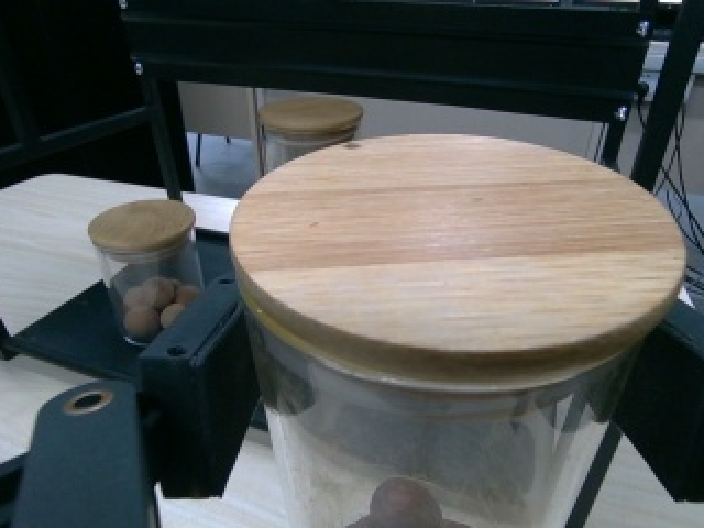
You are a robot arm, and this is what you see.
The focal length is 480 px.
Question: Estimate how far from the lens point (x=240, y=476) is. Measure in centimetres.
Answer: 27.2 centimetres

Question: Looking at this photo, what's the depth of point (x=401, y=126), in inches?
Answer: 65.7 inches

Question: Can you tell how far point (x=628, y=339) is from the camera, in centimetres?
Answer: 5.3 centimetres

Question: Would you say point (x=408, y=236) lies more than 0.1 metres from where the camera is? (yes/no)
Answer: no

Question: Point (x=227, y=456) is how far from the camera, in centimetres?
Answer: 7.8 centimetres

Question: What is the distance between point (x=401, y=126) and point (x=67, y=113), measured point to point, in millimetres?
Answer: 1037 millimetres

